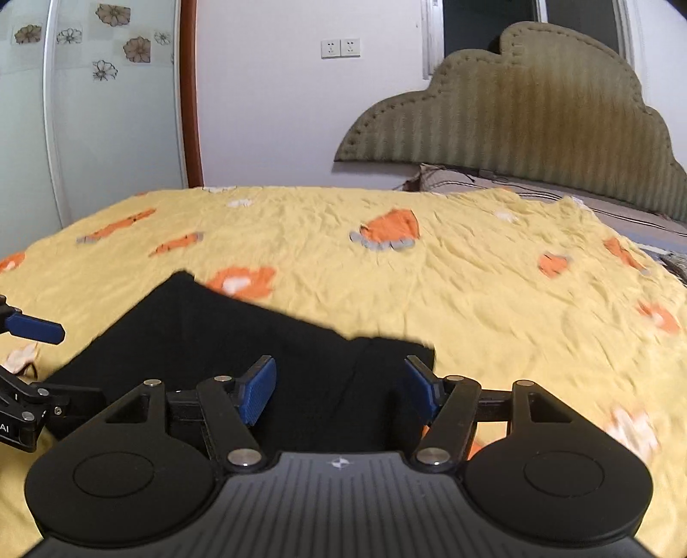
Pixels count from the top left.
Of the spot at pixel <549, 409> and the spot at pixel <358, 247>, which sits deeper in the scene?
The spot at pixel <358, 247> is farther.
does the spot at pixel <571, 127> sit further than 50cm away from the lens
Yep.
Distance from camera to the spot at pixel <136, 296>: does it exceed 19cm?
Yep.
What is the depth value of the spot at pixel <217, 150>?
It's roughly 133.4cm from the lens.
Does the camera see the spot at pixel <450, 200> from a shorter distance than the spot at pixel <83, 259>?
Nope.
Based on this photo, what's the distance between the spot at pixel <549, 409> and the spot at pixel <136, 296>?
I get 38.7cm.
